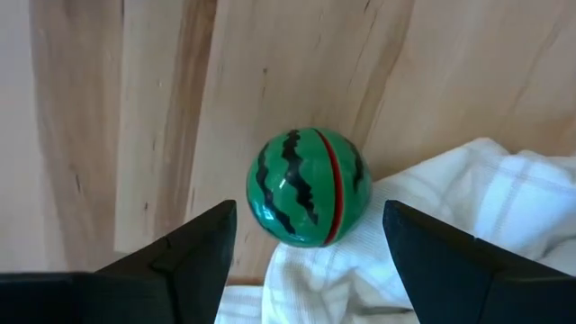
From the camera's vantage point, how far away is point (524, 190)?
0.148 meters

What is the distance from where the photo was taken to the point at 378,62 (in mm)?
156

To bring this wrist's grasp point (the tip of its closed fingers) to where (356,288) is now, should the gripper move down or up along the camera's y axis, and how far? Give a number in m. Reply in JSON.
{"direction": "down", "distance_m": 0.064}

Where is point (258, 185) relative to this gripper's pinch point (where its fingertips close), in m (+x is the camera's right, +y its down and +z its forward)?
(-0.024, -0.010, 0.020)

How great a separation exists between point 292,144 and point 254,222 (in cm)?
9.0

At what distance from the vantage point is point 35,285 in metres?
0.035

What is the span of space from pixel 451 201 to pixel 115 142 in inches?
7.76

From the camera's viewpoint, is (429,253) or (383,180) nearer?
(429,253)

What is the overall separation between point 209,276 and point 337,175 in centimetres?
6.8

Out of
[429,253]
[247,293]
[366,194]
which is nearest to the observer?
[429,253]

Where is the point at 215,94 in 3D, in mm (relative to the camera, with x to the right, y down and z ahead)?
(-41, -38, 159)

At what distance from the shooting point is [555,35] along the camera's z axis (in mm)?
154

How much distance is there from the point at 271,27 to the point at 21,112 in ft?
0.476

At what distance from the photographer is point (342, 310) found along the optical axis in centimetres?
20.3

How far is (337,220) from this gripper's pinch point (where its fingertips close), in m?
0.022

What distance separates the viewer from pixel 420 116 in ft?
0.559

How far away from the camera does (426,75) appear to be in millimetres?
160

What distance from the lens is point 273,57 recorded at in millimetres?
152

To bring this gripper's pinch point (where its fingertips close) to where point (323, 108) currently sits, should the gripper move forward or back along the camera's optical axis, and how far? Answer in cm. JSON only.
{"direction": "forward", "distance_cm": 5.6}

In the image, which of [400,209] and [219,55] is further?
[219,55]

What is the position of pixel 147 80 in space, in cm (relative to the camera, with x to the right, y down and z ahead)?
(-7.7, -4.5, 15.5)

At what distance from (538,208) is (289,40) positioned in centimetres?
15.4

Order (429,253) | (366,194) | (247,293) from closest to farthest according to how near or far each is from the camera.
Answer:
1. (429,253)
2. (366,194)
3. (247,293)

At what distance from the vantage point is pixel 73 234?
19.7 centimetres

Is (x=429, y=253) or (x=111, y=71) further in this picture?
(x=111, y=71)

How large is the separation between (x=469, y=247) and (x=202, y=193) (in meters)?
0.154

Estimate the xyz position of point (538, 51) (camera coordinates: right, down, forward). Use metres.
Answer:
(0.135, -0.061, 0.157)
